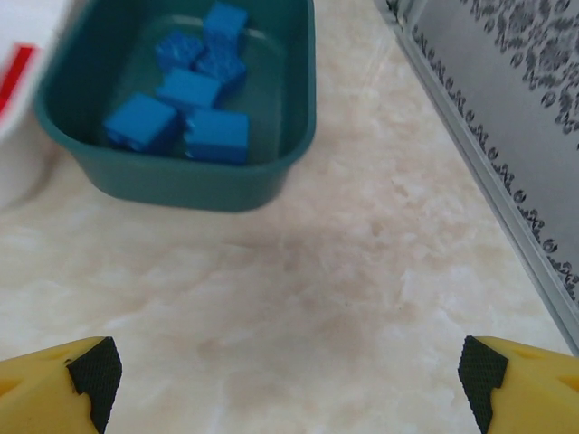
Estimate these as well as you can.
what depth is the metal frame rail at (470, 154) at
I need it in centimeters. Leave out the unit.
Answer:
37.1
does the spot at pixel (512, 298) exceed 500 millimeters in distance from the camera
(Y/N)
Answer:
N
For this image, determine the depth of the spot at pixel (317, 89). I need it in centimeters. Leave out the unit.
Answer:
34.8
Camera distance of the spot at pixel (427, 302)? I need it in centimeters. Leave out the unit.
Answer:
24.9
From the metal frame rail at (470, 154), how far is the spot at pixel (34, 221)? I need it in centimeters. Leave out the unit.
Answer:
38.9
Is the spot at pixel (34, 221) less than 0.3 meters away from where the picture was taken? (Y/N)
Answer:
Y
